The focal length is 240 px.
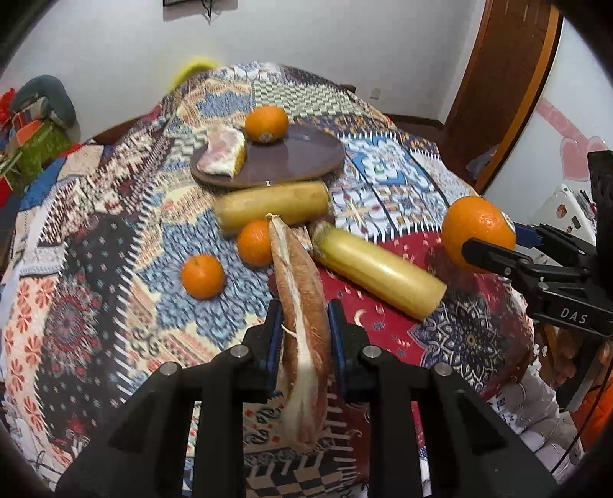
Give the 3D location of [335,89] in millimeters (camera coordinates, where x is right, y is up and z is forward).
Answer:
(77, 438, 546)

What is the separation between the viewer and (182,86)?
481 millimetres

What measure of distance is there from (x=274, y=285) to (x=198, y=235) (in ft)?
0.29

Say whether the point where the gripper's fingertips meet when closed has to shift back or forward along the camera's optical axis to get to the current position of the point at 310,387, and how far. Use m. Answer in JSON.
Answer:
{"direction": "back", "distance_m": 0.051}

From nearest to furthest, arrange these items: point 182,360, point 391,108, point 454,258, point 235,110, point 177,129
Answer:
point 182,360, point 454,258, point 177,129, point 235,110, point 391,108

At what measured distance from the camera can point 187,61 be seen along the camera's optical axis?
0.88 m

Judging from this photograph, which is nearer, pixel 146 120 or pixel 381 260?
pixel 381 260

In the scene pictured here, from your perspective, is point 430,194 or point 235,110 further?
point 235,110

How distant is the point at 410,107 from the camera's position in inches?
65.40

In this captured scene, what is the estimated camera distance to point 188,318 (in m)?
0.15

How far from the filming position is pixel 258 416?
0.11m

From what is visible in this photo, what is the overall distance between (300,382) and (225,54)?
1.52 meters

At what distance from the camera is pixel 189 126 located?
0.35 metres

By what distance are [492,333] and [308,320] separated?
0.607 feet

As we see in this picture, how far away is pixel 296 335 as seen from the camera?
0.10 meters

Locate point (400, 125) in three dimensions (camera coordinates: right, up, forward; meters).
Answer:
(0.800, 1.054, 1.726)

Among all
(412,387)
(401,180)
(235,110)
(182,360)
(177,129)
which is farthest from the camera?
(235,110)

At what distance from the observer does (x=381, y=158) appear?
0.30m

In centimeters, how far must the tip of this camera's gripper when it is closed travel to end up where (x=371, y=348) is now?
5.6

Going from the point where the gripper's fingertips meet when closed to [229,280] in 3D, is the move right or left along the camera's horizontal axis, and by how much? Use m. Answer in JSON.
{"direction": "left", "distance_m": 0.061}

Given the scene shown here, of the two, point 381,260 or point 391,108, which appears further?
point 391,108

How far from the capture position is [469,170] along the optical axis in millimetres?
1424

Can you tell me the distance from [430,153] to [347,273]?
1.161 ft

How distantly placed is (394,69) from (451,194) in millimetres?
1666

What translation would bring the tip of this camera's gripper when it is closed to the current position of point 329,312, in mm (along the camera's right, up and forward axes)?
(11, 4, -22)

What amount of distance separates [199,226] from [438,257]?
9.21 inches

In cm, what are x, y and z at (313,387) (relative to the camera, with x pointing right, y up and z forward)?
(0.2, -5.4, 8.0)
